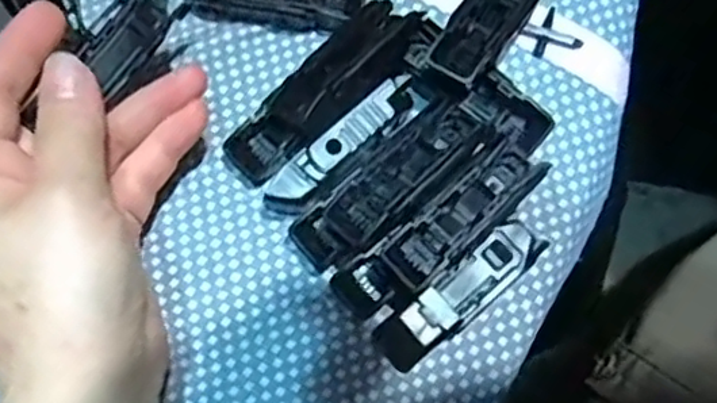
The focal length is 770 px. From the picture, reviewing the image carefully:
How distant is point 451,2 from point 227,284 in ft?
0.451

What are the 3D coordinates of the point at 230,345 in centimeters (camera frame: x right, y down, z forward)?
(-4.5, 5.1, 27.1)

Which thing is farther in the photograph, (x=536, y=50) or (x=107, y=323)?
(x=536, y=50)

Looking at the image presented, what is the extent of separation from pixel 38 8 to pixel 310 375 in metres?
0.154

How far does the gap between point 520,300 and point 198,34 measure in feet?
0.516

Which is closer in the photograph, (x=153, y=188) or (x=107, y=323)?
(x=107, y=323)

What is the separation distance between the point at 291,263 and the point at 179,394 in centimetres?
6.0

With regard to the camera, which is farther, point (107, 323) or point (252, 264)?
point (252, 264)

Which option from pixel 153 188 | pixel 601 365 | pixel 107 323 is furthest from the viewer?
pixel 601 365

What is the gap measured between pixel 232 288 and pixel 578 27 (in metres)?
0.164

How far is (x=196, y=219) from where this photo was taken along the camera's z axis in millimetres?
281

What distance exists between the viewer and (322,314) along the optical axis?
0.273m

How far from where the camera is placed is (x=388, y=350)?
27.0 cm

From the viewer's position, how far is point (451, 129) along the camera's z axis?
272 millimetres

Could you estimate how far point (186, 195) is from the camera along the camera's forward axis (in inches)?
11.17

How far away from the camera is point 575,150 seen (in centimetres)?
28.6

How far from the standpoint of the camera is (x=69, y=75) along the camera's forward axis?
236 mm

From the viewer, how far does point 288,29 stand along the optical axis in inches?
11.73

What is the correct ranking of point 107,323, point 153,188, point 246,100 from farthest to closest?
point 246,100 → point 153,188 → point 107,323

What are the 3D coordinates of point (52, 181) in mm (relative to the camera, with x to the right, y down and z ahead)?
(-84, -5, 210)

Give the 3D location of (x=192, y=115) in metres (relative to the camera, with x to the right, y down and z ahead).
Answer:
(-0.056, -0.029, 0.261)

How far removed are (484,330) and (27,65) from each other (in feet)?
0.582

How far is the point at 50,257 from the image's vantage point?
0.201 m
